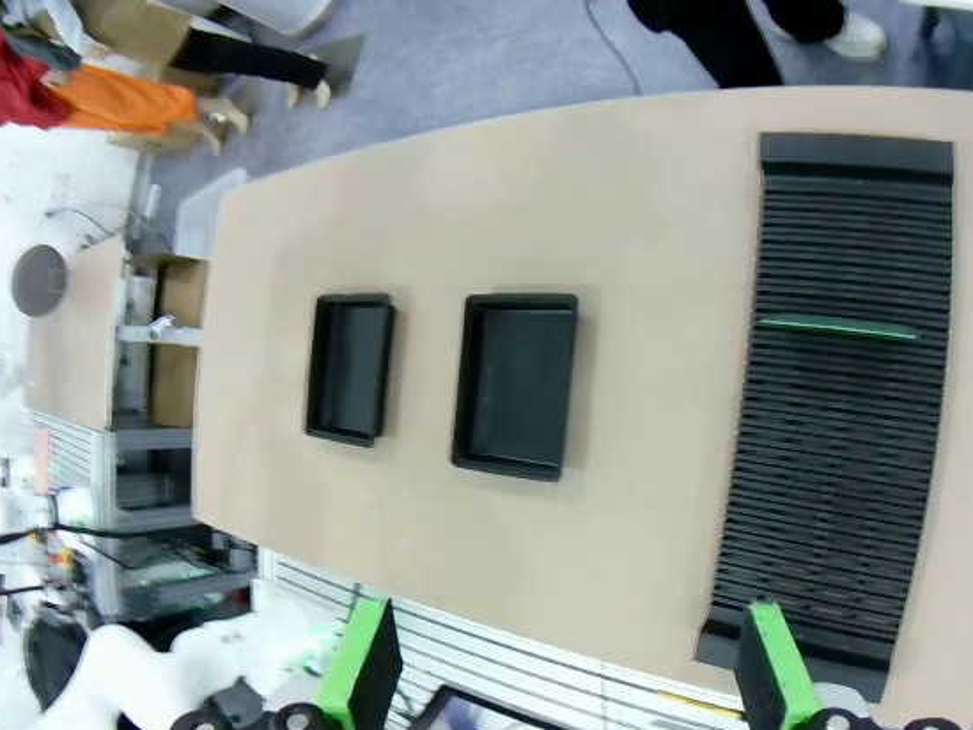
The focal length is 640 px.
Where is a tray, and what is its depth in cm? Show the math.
Location: (516, 358)
Opposite edges: (506, 473), (522, 295)
Apparent size = sqrt((522 - 506)**2 + (473 - 295)**2) = 179 px
Physical size ~ 18.7 cm
Distance = focal length * physical size / apparent size = 640 * 18.7 / 179 = 66.9 cm
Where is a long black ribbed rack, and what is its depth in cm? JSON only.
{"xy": [848, 353], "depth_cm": 49.9}
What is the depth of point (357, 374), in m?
0.799
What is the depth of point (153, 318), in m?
1.986
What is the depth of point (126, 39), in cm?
140.8
